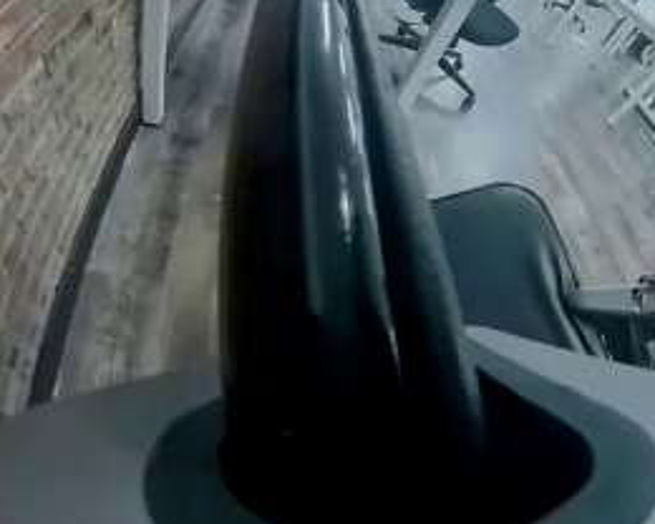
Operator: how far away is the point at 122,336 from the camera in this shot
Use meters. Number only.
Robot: 0.822
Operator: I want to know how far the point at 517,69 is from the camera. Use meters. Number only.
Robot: 2.135
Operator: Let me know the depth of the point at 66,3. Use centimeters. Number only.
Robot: 44.6
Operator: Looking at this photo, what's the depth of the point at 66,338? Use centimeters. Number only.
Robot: 77.6
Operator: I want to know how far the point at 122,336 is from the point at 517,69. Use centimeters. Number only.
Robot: 261.4
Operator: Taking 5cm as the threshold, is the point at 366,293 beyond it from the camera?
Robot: yep
